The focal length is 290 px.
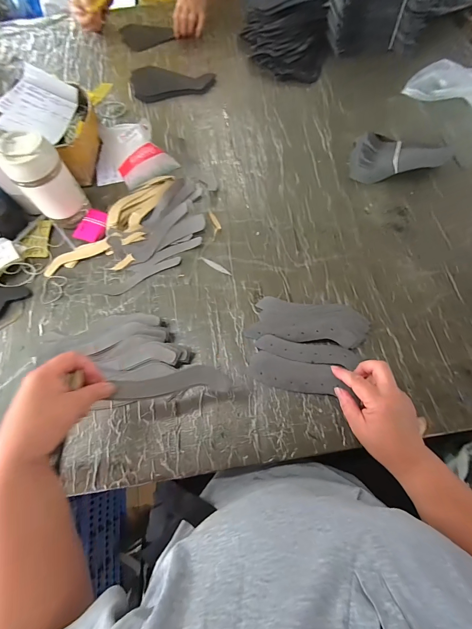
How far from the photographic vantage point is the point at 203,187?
22.90 inches

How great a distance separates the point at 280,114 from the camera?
66.2cm

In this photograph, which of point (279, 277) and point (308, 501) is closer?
point (308, 501)

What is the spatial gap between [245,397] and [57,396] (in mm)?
241

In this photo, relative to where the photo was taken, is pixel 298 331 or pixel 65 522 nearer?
pixel 65 522

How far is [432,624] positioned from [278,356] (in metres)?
0.296

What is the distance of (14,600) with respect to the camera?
263 mm

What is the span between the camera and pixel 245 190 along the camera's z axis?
578mm

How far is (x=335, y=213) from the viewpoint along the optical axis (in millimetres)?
553

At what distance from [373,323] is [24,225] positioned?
679mm

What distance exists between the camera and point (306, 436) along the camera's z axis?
40.0 cm

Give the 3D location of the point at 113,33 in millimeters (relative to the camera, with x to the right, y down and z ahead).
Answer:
(-339, -778, 790)

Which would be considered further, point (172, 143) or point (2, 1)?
point (2, 1)

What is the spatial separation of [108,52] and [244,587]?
3.648 feet

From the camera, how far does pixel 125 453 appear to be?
0.404 metres

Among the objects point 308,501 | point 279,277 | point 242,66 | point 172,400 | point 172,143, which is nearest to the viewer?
point 308,501

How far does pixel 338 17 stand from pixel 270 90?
0.772 ft

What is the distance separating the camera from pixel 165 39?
78.6 cm

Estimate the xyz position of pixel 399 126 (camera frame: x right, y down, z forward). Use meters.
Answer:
(0.352, -0.404, 0.614)

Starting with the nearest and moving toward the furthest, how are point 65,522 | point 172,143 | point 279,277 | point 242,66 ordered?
point 65,522 < point 279,277 < point 172,143 < point 242,66

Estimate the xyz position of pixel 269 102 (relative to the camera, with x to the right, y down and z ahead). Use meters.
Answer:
(0.080, -0.502, 0.675)

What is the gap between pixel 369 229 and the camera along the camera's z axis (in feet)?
1.746
